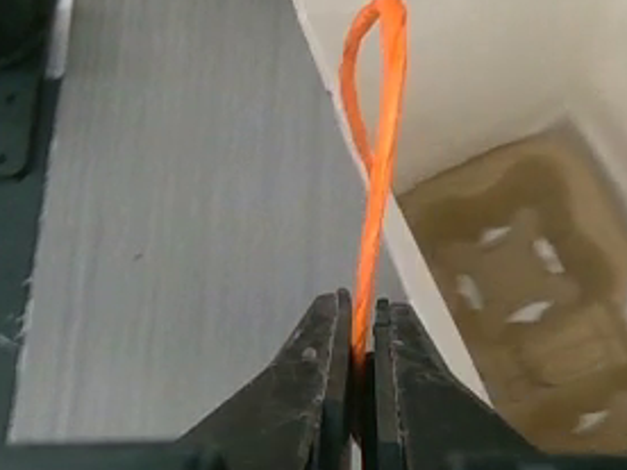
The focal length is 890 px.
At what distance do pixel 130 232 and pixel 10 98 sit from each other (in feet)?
0.380

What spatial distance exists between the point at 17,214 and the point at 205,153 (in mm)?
118

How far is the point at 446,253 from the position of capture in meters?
0.411

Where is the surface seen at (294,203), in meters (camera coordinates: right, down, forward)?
(-0.011, -0.019, 0.538)

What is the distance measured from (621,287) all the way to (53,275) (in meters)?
0.330

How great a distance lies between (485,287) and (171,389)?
204 millimetres

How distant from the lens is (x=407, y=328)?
0.419 feet

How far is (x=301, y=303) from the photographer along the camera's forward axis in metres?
0.521

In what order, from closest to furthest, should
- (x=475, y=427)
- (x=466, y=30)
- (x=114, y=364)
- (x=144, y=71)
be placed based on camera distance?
(x=475, y=427), (x=466, y=30), (x=114, y=364), (x=144, y=71)

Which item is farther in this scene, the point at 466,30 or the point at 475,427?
the point at 466,30

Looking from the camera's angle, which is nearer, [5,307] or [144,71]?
[5,307]

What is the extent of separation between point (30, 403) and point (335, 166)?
0.726 ft

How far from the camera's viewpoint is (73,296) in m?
0.533

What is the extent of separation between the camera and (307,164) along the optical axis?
0.543 m

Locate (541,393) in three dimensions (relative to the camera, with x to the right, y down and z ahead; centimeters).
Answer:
(9.8, 6.8, 37.6)

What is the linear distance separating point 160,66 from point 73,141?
2.80 inches

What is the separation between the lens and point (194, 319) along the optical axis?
523mm

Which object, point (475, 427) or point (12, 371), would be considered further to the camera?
point (12, 371)

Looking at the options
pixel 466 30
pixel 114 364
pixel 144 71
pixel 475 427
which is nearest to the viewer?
pixel 475 427

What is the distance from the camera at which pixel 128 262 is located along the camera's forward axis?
21.10 inches

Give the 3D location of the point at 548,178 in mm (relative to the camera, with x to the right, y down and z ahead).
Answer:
(102, -25, 379)

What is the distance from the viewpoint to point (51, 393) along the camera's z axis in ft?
1.700

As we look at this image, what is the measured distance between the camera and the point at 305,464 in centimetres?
8.2
